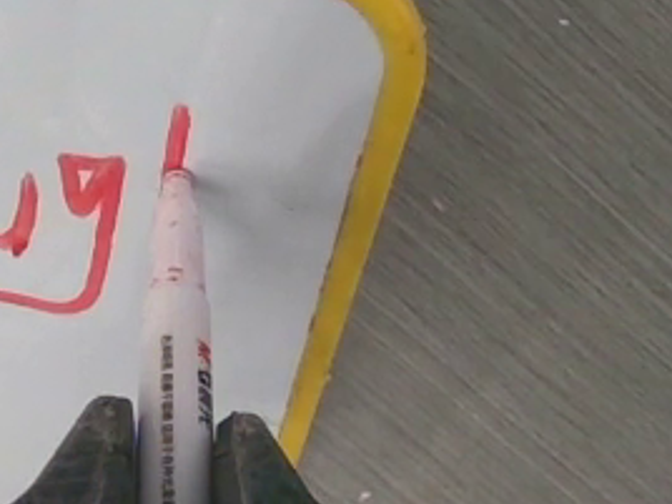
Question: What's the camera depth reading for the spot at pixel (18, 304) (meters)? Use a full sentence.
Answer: The camera depth at the spot at pixel (18, 304) is 0.210m.

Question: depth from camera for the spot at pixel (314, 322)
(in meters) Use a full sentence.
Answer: Measured from the camera, the spot at pixel (314, 322) is 0.208m away.

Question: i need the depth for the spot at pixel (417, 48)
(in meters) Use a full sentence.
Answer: Measured from the camera, the spot at pixel (417, 48) is 0.157m away.

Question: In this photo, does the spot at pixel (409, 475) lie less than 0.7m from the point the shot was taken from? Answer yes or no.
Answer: yes

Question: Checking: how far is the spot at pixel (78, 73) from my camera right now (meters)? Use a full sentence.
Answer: The depth of the spot at pixel (78, 73) is 0.165m.

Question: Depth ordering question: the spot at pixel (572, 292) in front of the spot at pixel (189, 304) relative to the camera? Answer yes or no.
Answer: no

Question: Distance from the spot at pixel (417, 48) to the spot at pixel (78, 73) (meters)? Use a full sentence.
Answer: From the spot at pixel (78, 73) to the spot at pixel (417, 48) it is 0.051m.

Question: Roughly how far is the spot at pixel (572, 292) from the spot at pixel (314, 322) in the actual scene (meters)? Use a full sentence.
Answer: Going straight from the spot at pixel (572, 292) to the spot at pixel (314, 322) covers 0.149m.

